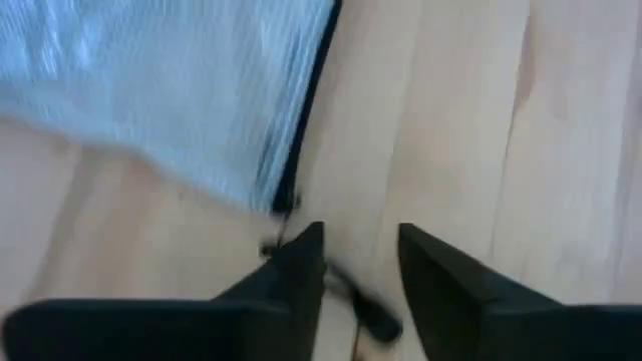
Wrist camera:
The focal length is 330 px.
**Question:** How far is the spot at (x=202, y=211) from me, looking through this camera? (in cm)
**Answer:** 13.6 cm

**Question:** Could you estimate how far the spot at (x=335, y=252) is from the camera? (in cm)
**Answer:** 13.1 cm

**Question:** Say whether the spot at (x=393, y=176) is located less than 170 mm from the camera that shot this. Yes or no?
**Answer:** Yes

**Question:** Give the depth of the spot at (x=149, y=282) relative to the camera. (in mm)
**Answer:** 131 mm

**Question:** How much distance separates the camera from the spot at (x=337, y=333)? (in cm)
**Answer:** 12.7 cm

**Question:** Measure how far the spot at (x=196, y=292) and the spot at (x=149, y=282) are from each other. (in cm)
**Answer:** 2.0 cm

